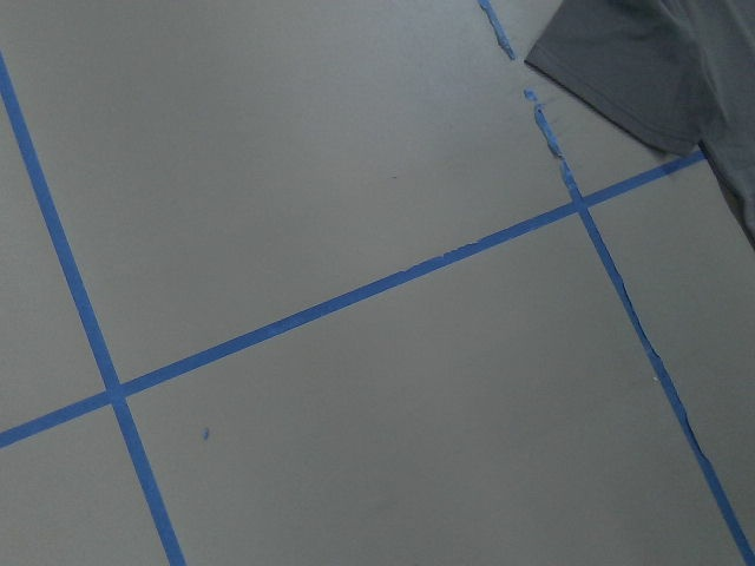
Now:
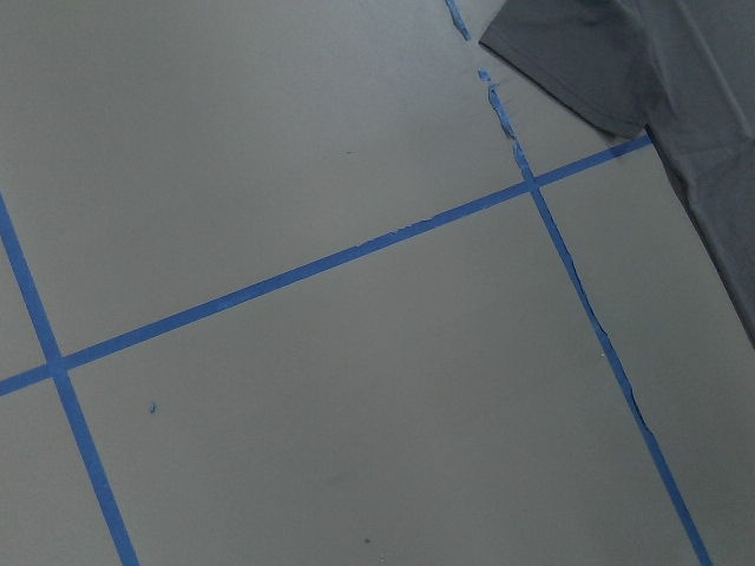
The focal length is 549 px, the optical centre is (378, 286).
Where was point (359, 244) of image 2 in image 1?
[405, 269]
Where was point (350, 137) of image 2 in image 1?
[396, 162]
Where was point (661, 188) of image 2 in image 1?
[715, 205]
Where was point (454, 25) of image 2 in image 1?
[499, 45]
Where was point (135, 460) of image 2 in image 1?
[190, 485]
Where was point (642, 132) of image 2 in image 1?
[695, 148]
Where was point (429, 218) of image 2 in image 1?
[476, 242]
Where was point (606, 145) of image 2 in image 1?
[657, 163]
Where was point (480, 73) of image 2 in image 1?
[526, 93]
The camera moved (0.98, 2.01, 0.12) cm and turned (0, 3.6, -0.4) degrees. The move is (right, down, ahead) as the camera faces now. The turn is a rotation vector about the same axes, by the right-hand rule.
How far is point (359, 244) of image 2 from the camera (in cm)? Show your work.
Match in image 1: (405, 269)
Lens distortion: small
With the camera's turn undone = (405, 269) rotated by (0, -3.6, 0.4) degrees = (371, 269)
Shift in y = 269 − 244 = 25 px
Pixels from centre = 269 − 286 = -17 px
Depth = (focal length × move down − pixels from centre × move ahead) ÷ shift = (549 × 2.01 − (-17) × 0.12) ÷ 25 = (1103.49 − (-2.04)) ÷ 25 = 1105.53 ÷ 25 = 44.2 cm
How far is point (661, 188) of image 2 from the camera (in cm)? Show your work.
Match in image 1: (715, 205)
Lens distortion: small
With the camera's turn undone = (715, 205) rotated by (0, -3.6, 0.4) degrees = (670, 210)
Shift in y = 210 − 188 = 22 px
Pixels from centre = 210 − 286 = -76 px
Depth = (focal length × move down − pixels from centre × move ahead) ÷ shift = (549 × 2.01 − (-76) × 0.12) ÷ 22 = (1103.49 − (-9.12)) ÷ 22 = 1112.61 ÷ 22 = 50.6 cm
